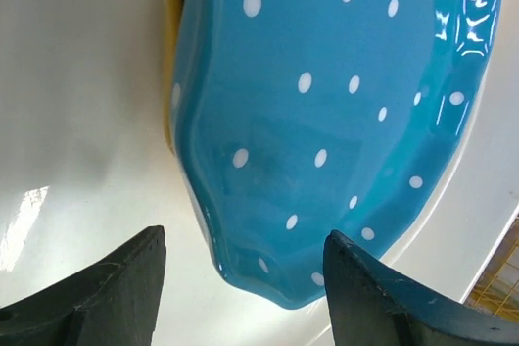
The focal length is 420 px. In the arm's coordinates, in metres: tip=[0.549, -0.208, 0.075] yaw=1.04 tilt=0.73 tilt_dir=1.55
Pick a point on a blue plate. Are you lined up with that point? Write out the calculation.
Blue plate: pixel (335, 40)
Going straight down, the gripper lands at: (236, 237)
Offset right in the image ≈ 0.048 m
Offset up in the image ≈ 0.061 m
Image right, in the arm's axes = (cos(yaw), sin(yaw)) = (cos(1.04), sin(1.04)) = (0.506, 0.862)
Image up, in the arm's axes = (-sin(yaw), cos(yaw)) = (-0.862, 0.506)
Move = offset right × image right + offset up × image up = 0.048 × (0.506, 0.862) + 0.061 × (-0.862, 0.506) = (-0.028, 0.072) m
New position = tip + move = (0.549, -0.208) + (-0.028, 0.072) = (0.521, -0.136) m
Distance to move = √((-0.028)² + 0.072²) = 0.077 m
Lined up (within 0.02 m)? 0.077 ≥ 0.02, so no
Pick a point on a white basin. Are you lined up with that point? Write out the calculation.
White basin: pixel (9, 170)
Going straight down, the gripper lands at: (236, 237)
Offset right in the image ≈ -0.058 m
Offset up in the image ≈ 0.026 m
Image right, in the arm's axes = (cos(yaw), sin(yaw)) = (cos(1.04), sin(1.04)) = (0.506, 0.862)
Image up, in the arm's axes = (-sin(yaw), cos(yaw)) = (-0.862, 0.506)
Move = offset right × image right + offset up × image up = -0.058 × (0.506, 0.862) + 0.026 × (-0.862, 0.506) = (-0.052, -0.037) m
New position = tip + move = (0.549, -0.208) + (-0.052, -0.037) = (0.497, -0.245) m
Distance to move = √((-0.052)² + (-0.037)²) = 0.064 m
Lined up (within 0.02 m)? 0.064 ≥ 0.02, so no
